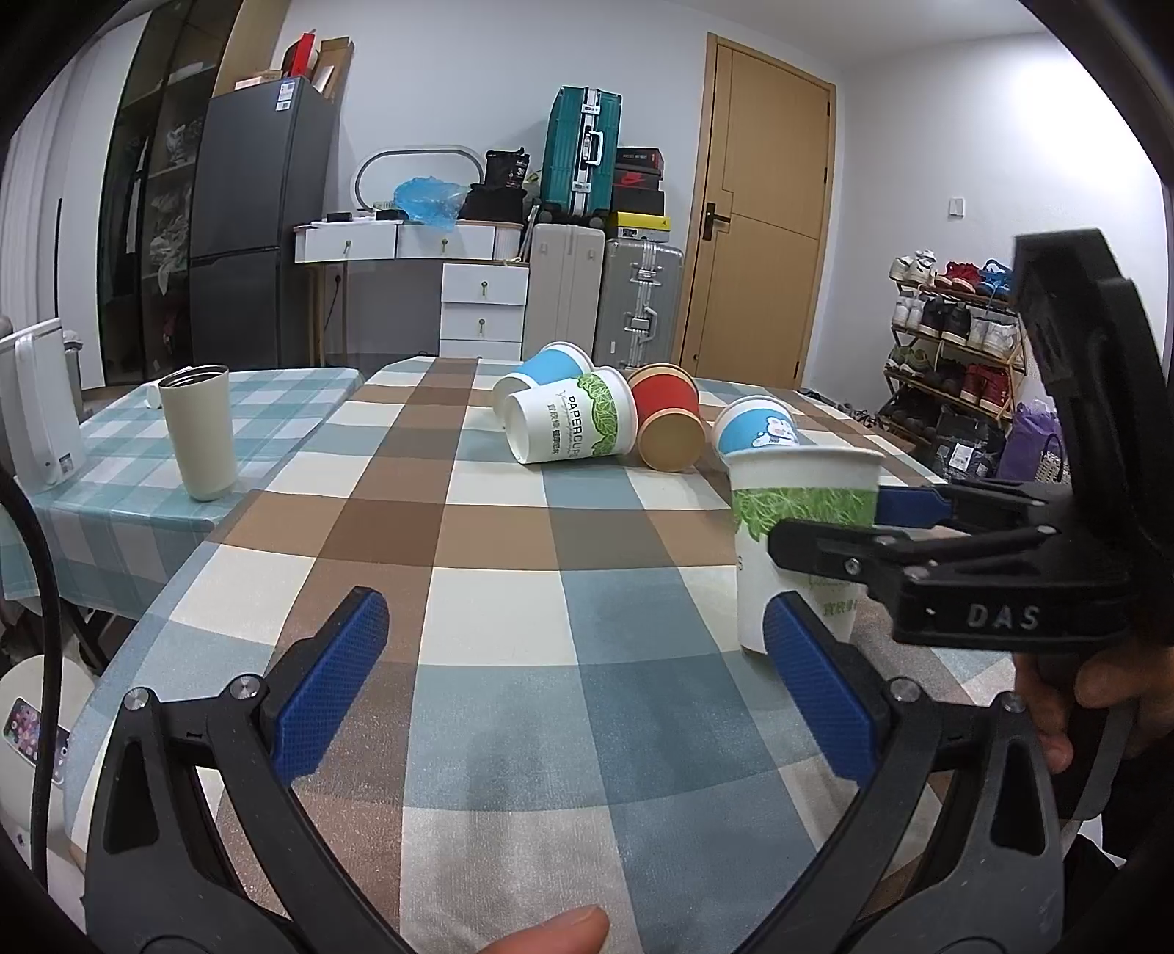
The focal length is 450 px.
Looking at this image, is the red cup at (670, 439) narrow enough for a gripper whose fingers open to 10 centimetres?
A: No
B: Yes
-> B
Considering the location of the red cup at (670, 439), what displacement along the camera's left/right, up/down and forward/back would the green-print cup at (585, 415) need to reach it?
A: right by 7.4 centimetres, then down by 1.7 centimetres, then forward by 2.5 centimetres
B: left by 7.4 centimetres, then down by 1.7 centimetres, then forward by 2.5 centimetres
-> A
